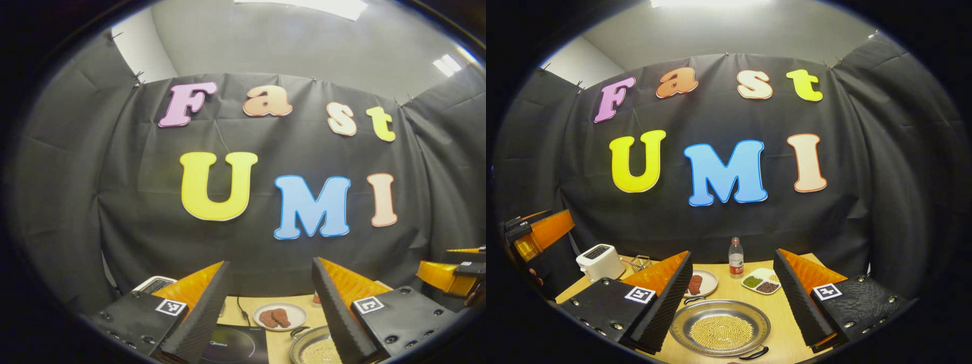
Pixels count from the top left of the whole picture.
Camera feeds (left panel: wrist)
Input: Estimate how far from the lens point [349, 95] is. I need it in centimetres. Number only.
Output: 88.0
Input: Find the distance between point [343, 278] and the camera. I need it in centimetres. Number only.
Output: 8.8
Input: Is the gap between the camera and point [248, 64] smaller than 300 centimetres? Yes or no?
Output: yes
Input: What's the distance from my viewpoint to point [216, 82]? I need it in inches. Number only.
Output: 36.2
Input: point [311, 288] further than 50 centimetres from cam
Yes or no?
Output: yes
